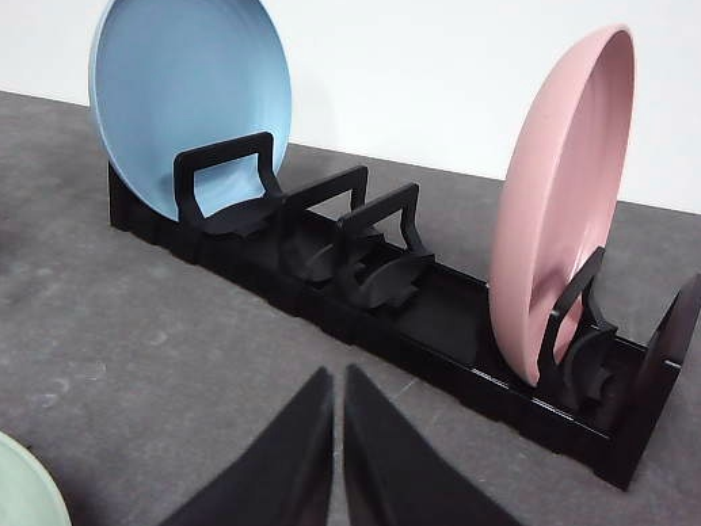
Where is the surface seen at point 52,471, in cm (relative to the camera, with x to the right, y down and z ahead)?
(-13.5, 9.4, 27.8)

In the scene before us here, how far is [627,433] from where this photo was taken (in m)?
0.31

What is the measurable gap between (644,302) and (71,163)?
1.756 feet

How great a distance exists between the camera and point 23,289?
39.6 centimetres

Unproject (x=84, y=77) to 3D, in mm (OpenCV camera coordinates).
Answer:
(-332, -232, 751)

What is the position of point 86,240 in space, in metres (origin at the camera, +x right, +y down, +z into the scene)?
(-0.203, -0.017, 0.465)

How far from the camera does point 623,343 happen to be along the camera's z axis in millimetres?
428

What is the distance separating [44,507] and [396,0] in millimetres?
588

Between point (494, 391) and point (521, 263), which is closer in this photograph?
point (521, 263)

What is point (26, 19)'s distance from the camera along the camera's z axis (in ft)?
2.39

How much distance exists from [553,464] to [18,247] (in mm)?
383

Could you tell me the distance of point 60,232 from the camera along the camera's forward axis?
0.47m

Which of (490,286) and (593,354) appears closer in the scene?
(490,286)

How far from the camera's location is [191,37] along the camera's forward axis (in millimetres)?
475

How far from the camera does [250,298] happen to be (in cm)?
42.7

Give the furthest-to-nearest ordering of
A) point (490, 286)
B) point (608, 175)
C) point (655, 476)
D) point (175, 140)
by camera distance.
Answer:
point (175, 140)
point (608, 175)
point (655, 476)
point (490, 286)

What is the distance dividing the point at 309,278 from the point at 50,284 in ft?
0.57

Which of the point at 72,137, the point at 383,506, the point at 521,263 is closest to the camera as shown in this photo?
the point at 383,506

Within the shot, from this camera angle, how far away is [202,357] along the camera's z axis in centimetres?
36.3

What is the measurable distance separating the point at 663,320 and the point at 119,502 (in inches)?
12.87

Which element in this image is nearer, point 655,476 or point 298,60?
point 655,476

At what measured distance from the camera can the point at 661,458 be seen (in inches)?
13.55

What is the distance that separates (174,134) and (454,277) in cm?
24.6
